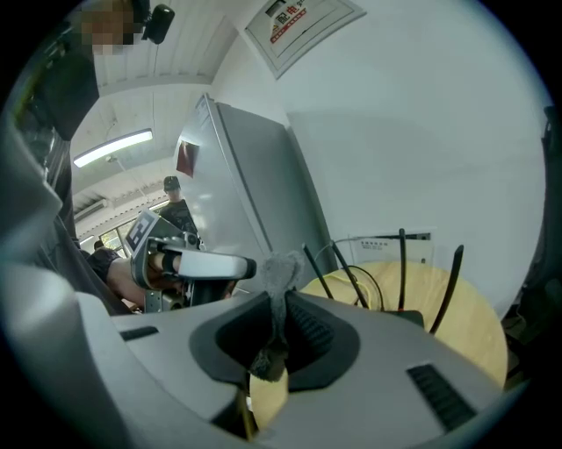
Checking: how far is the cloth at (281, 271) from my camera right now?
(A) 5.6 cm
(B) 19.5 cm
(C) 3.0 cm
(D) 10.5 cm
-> (D) 10.5 cm
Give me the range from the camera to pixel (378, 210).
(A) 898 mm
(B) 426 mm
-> (B) 426 mm
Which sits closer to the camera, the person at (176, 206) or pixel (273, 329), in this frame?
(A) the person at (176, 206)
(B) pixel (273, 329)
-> (B) pixel (273, 329)
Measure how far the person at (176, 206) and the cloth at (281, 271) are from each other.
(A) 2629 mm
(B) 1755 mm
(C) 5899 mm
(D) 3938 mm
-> (B) 1755 mm
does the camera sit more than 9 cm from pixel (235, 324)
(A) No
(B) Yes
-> (A) No
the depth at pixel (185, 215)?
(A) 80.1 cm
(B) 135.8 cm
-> (B) 135.8 cm
